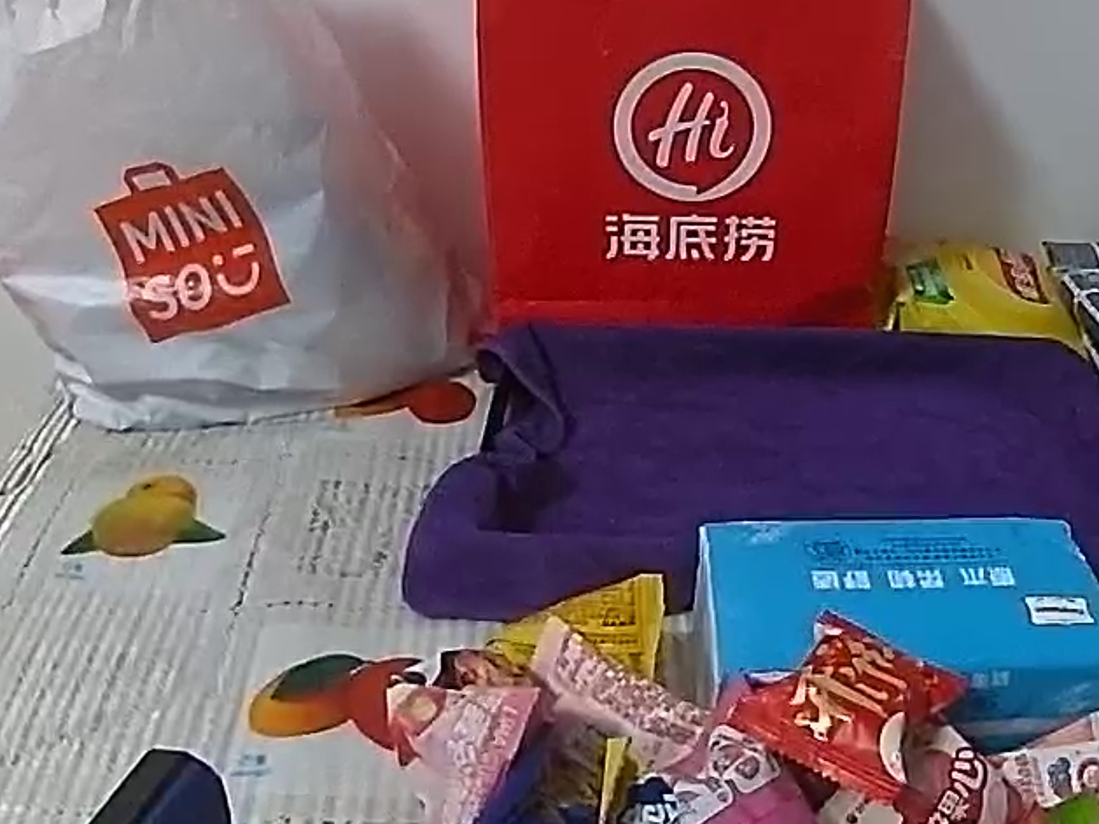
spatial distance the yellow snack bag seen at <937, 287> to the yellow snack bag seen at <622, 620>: 0.364 metres
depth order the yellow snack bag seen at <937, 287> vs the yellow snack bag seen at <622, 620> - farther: The yellow snack bag seen at <937, 287>
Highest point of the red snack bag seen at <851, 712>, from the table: 0.078 metres
